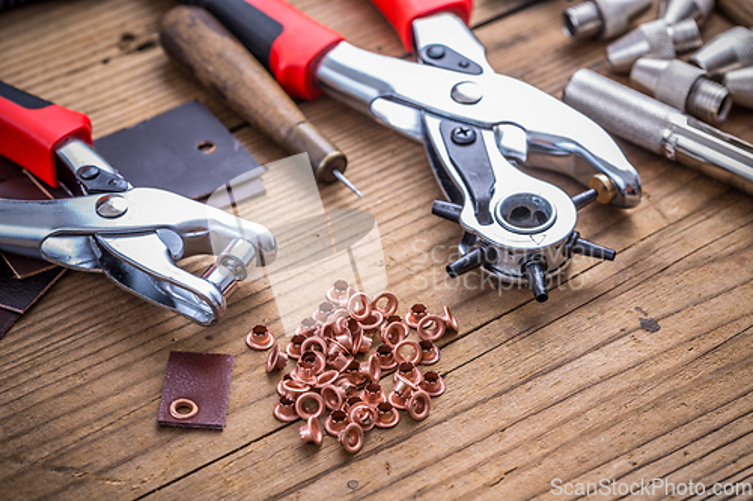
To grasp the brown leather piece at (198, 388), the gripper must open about 2 centimetres.
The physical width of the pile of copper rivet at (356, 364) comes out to 6 centimetres.
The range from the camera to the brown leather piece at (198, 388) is 32 centimetres.
